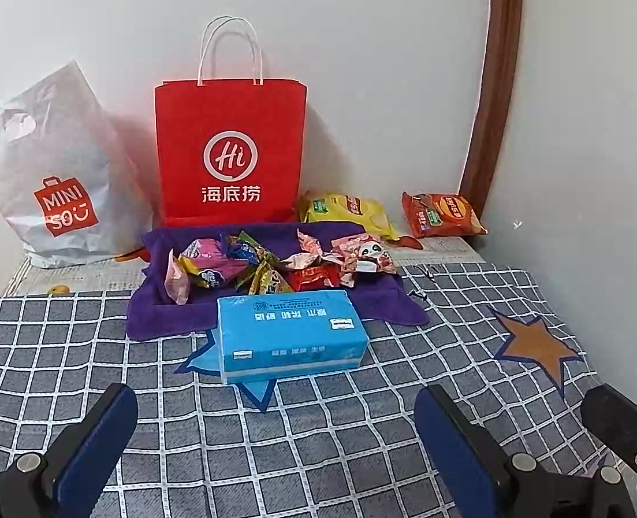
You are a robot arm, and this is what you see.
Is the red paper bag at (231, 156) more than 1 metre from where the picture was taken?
no
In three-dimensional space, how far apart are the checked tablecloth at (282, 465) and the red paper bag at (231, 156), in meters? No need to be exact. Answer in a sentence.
A straight line from the checked tablecloth at (282, 465) to the red paper bag at (231, 156) would be 0.44 metres long.
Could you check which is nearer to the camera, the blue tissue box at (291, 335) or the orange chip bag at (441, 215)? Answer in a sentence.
Depth-wise, of the blue tissue box at (291, 335) and the orange chip bag at (441, 215), the nearer is the blue tissue box.
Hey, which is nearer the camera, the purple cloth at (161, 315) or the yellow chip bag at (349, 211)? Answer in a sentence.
In the depth comparison of the purple cloth at (161, 315) and the yellow chip bag at (349, 211), the closer one is the purple cloth.
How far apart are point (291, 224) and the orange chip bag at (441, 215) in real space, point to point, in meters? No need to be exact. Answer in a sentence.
The Euclidean distance from point (291, 224) to the orange chip bag at (441, 215) measures 0.35 metres.
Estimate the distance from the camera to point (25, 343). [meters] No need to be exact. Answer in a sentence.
Seen from the camera, point (25, 343) lies at a depth of 0.33 metres.
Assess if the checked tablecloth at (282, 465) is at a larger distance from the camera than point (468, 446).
yes
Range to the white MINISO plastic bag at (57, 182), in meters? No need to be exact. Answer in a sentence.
Looking through the camera, the white MINISO plastic bag at (57, 182) is about 0.41 metres away.
